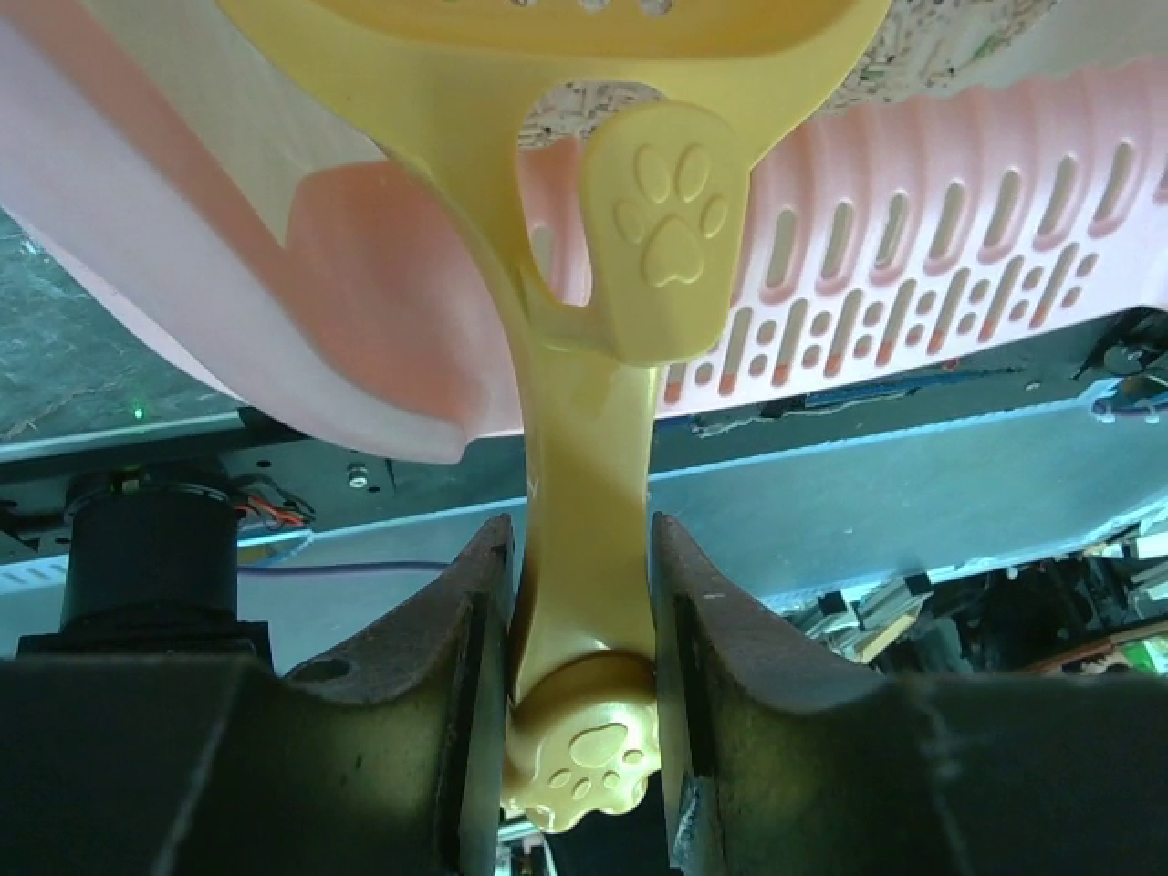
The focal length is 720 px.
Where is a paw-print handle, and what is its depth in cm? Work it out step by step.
Location: (667, 165)
Opposite edges: (665, 103), (665, 362)
Size in the image = 362 − 103 = 259 px
Physical size ≈ 3.1 cm
Distance = focal length × physical size ÷ size in the image = 720 × 3.1 ÷ 259 = 8.6 cm
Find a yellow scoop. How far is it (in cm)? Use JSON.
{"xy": [440, 77], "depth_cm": 8.2}
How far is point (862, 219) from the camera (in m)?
0.144
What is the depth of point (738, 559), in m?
0.614
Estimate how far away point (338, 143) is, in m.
0.190
